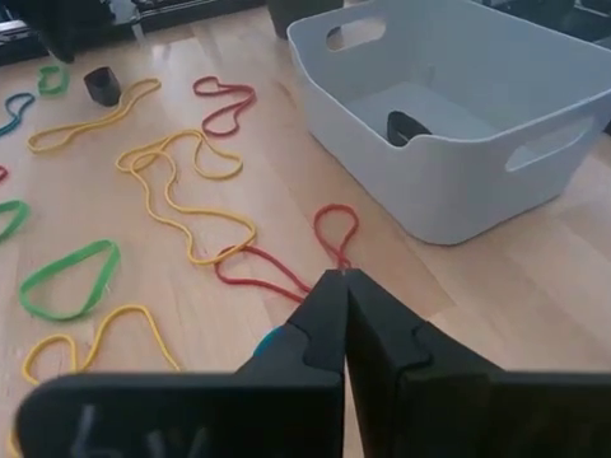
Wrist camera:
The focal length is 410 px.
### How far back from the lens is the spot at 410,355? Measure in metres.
0.064 metres.

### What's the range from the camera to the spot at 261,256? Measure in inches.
Somewhere near 10.1 inches.

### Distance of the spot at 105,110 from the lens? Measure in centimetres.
It's roughly 41.6 centimetres from the lens.

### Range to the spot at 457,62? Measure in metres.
About 0.338 metres.

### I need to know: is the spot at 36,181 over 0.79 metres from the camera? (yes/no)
No.

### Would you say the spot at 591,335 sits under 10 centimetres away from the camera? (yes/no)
No.

